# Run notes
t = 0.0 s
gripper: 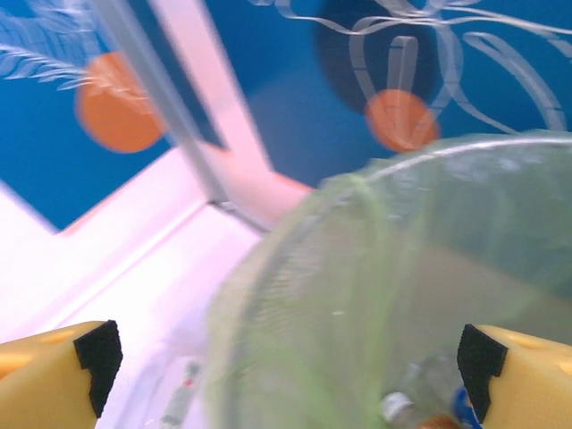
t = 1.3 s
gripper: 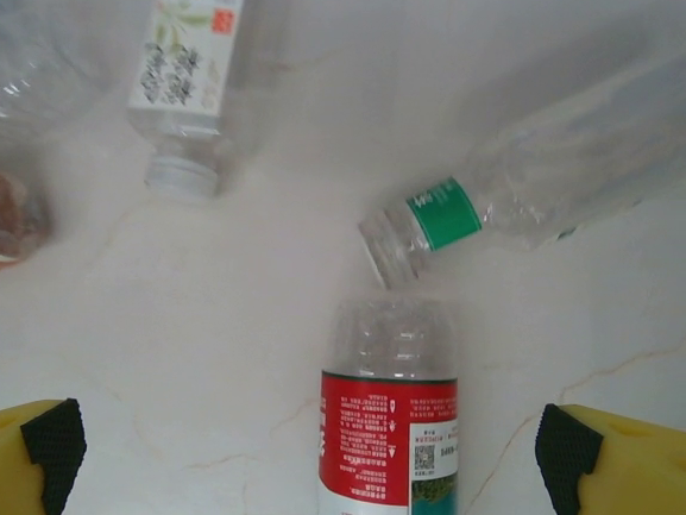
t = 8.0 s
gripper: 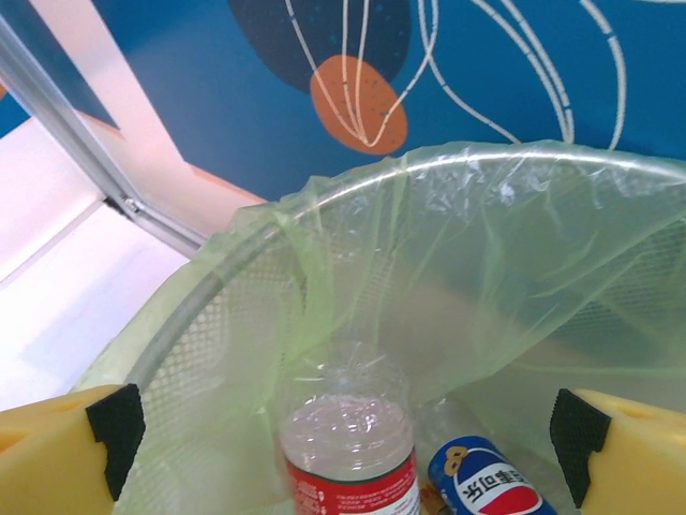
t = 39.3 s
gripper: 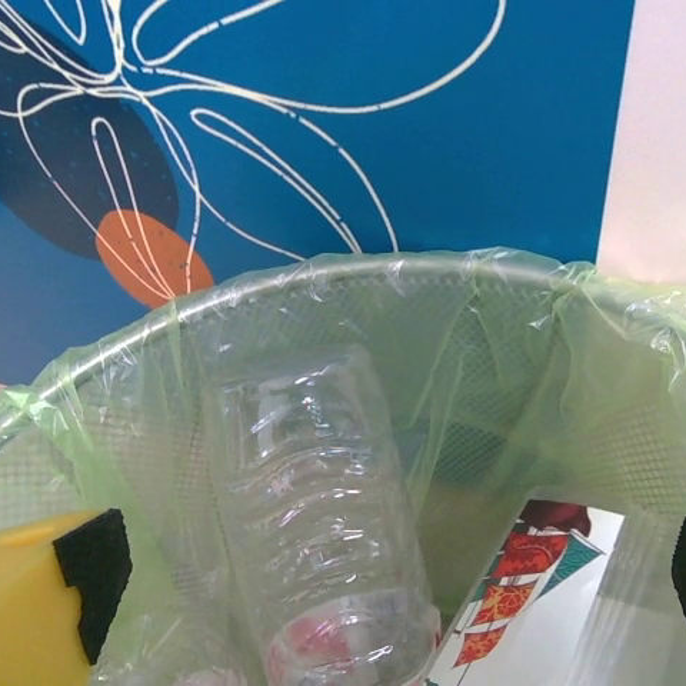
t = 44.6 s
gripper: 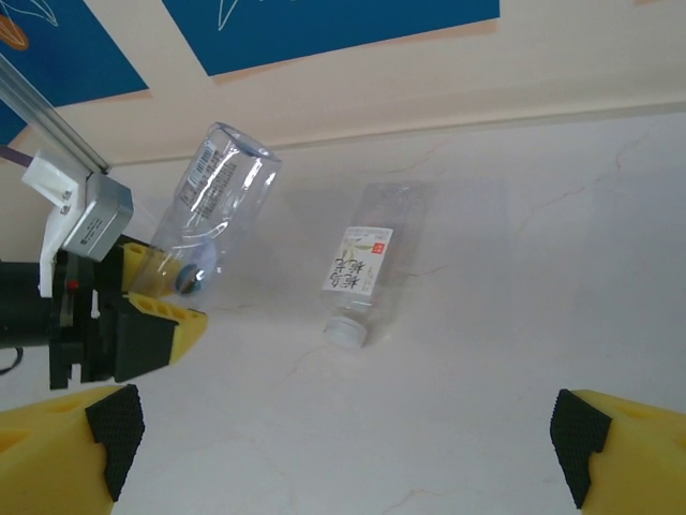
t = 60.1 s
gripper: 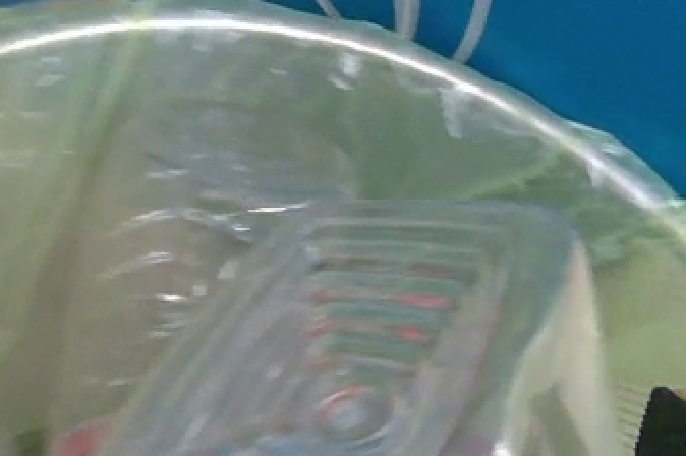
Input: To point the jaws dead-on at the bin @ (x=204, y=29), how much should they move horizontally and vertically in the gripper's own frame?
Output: 10mm left, then 11mm up.
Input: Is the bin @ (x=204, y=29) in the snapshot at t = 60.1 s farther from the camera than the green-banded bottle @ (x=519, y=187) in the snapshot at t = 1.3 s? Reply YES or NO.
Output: NO.
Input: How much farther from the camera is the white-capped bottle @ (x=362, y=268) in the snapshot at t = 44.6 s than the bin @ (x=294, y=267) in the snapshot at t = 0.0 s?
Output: 226mm.
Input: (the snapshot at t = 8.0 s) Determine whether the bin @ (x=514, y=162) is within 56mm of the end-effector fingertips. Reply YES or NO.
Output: NO.
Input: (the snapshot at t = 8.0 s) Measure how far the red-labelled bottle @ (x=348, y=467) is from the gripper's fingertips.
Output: 104mm.
